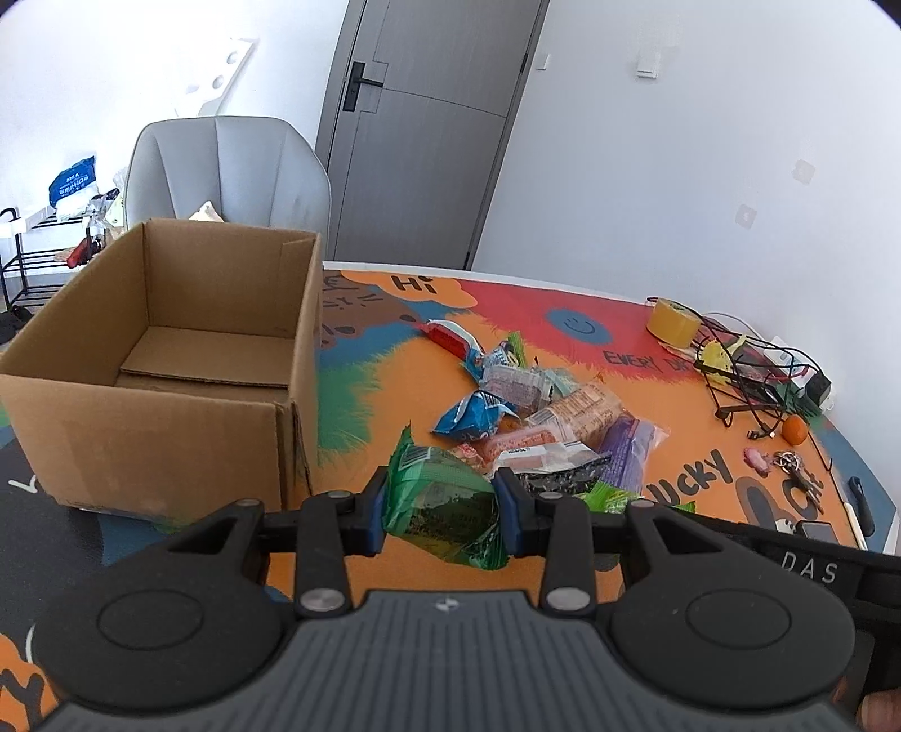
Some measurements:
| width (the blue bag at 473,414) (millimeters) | 31 |
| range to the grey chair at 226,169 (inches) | 28 |
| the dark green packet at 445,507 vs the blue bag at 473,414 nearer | dark green packet |
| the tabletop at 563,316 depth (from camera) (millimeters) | 535 |
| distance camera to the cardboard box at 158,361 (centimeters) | 26 |
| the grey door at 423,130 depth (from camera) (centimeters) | 162 |
